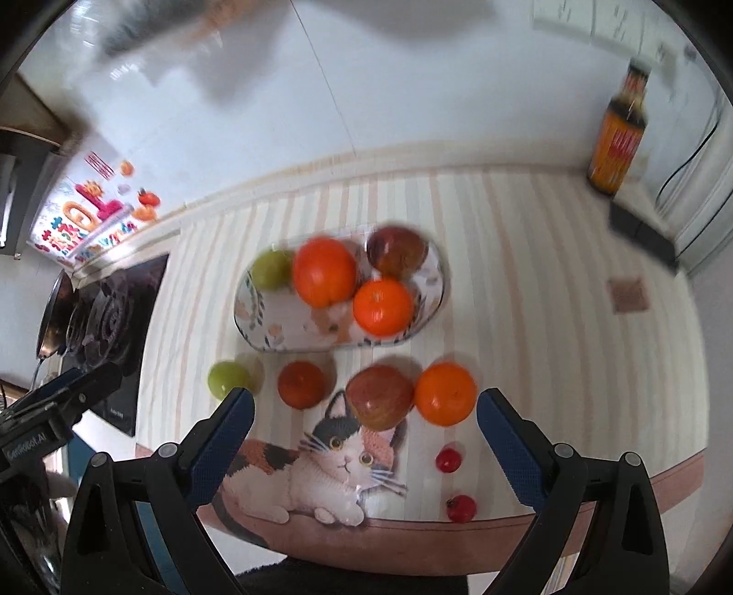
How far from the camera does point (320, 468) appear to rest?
0.289 meters

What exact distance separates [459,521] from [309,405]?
0.666 feet

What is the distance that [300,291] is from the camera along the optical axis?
0.309 meters

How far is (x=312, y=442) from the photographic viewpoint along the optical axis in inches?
11.91

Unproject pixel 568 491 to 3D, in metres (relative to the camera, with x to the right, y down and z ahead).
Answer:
(0.051, 0.045, 0.046)

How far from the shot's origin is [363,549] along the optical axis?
239 mm

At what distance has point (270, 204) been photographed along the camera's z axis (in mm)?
468

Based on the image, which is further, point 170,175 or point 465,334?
point 170,175

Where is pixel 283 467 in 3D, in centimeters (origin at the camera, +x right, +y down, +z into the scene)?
(-9.8, 19.0, 29.9)

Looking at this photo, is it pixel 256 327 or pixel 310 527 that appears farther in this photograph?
pixel 256 327

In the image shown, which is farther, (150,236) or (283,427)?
(150,236)

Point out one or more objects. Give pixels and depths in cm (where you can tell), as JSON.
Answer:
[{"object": "oval patterned plate", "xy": [256, 316], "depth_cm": 37.1}, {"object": "dark red fruit", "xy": [301, 385], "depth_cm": 28.1}, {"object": "red apple", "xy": [396, 251], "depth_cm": 29.2}, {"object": "black phone", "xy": [641, 231]}, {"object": "smaller orange", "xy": [382, 308], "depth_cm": 28.1}, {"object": "green apple", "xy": [271, 270], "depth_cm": 34.2}]

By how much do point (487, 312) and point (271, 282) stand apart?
0.874 ft

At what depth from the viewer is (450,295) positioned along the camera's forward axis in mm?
326

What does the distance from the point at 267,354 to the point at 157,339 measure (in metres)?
0.273

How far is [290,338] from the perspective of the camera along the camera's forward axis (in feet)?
1.124

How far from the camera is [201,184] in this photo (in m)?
0.431

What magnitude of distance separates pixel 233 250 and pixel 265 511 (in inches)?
16.14
